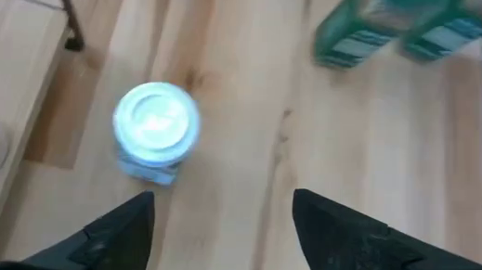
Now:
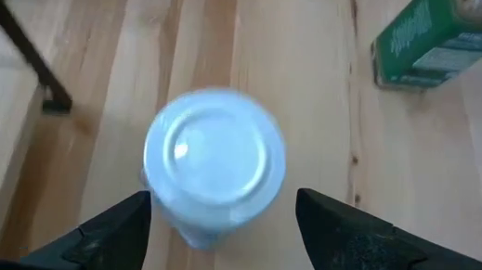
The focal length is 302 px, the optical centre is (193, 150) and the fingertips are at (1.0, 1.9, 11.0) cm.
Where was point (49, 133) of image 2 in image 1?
[67, 65]
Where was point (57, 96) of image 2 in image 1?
[76, 37]
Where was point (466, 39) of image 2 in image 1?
[364, 34]
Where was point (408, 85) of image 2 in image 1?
[332, 64]
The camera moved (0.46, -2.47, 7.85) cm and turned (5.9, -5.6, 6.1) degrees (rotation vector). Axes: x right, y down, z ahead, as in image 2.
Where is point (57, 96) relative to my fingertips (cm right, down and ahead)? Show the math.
Match in image 1: (76, 37)
Lens distortion: small
Corrected for the turn = (76, 37) rotated by (-5.9, 5.6, -6.1) degrees = (103, 85)
Disparity in x = 103 - 57 = 46 px
Pixels from centre = 103 - 193 = -90 px
Depth = (focal length * move right - pixels from centre * move ahead) / disparity = (302 * 0.46 - (-90) * 7.85) / 46 = (138.92 - (-706.5)) / 46 = 845.42 / 46 = 18.4 cm
Right of the camera = (x - centre x) * depth / focal length = (57 - 193) * 18.4 / 302 = -8.3 cm
Down from the camera = (y - centre y) * depth / focal length = (96 - 150) * 18.4 / 302 = -3.3 cm
From the fingertips = (right, down, depth) - fingertips = (-8.3, -3.3, 18.4) - (1.0, 1.9, 11.0) = (-9.3, -5.2, 7.4) cm
Between the fingers? no
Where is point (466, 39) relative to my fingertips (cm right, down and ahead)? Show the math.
Match in image 1: (364, 34)
Lens distortion: small
Corrected for the turn = (364, 34) rotated by (-5.9, 5.6, -6.1) degrees = (386, 43)
Disparity in x = 386 - 466 = -80 px
Pixels from centre = 386 - 193 = 193 px
Depth = (focal length * move right - pixels from centre * move ahead) / disparity = (302 * 0.46 - 193 * 7.85) / (-80) = (138.92 - 1515.05) / (-80) = -1376.13 / (-80) = 17.2 cm
Right of the camera: about 15.8 cm
Down from the camera: about -6.4 cm
From the fingertips = (right, down, depth) - fingertips = (15.8, -6.4, 17.2) - (1.0, 1.9, 11.0) = (14.8, -8.3, 6.2) cm
Between the fingers? no
